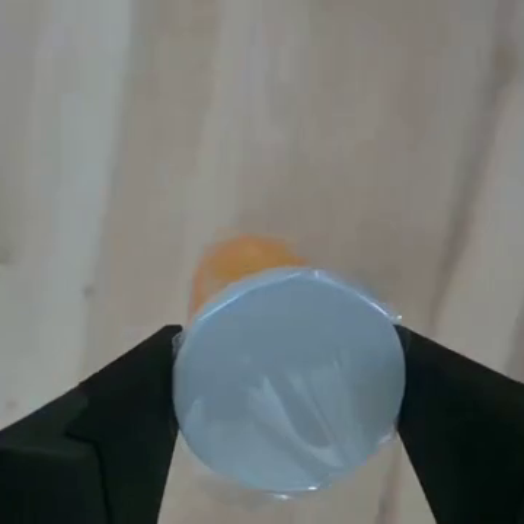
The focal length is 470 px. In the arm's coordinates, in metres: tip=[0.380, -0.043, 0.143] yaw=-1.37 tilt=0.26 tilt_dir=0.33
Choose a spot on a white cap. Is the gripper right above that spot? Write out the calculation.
White cap: at (288, 364)
Where the gripper would land: (286, 348)
Gap right in the picture ≈ -0.001 m
Gap up in the picture ≈ 0.001 m
Picture right, in the arm's axes = (cos(yaw), sin(yaw)) = (cos(-1.37), sin(-1.37)) = (0.199, -0.980)
Picture up, in the arm's axes = (-sin(yaw), cos(yaw)) = (0.980, 0.199)
Move = gap right × picture right + gap up × picture up = -0.001 × (0.199, -0.980) + 0.001 × (0.980, 0.199) = (0.001, 0.001) m
Goal = tip + move = (0.380, -0.043) + (0.001, 0.001) = (0.381, -0.042) m
Distance to move = √(0.001² + 0.001²) = 0.001 m
Lined up (within 0.02 m)? 0.001 < 0.02, so yes
